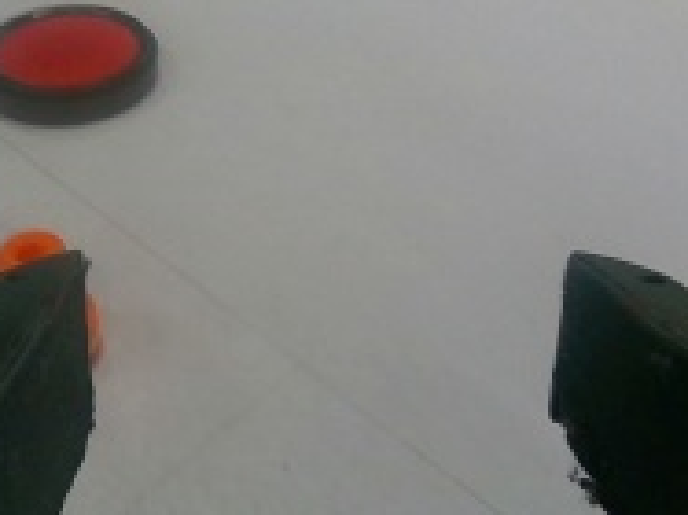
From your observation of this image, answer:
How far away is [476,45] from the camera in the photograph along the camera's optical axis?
1.129ft

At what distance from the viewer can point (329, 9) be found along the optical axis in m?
0.362

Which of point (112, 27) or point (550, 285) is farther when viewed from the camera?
point (112, 27)

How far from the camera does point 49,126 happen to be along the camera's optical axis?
282mm

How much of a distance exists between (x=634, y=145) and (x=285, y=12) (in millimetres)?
157

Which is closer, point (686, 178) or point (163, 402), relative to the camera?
point (163, 402)

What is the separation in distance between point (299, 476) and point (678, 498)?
0.123 m

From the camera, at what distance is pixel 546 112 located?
31.2 cm

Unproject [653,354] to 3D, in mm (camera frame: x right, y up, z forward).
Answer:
(30, -10, 84)

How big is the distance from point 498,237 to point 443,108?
7.2cm

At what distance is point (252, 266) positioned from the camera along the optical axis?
9.48 inches

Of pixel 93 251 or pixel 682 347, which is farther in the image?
pixel 93 251

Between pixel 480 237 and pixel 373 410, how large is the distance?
0.252 feet

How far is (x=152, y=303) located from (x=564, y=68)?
202 mm

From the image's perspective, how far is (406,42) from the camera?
1.129ft

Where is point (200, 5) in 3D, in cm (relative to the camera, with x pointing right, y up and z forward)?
(-6.5, 11.4, 35.6)

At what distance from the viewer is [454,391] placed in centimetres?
21.5

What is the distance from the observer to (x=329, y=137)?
0.290 m

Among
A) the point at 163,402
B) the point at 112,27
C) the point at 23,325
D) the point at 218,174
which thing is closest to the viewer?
the point at 23,325

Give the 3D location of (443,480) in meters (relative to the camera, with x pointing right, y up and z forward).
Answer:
(0.023, -0.053, 0.195)

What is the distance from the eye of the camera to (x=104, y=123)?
287 millimetres

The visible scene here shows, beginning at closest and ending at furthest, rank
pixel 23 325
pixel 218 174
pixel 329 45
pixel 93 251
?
pixel 23 325
pixel 93 251
pixel 218 174
pixel 329 45

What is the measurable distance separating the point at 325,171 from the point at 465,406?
0.102m
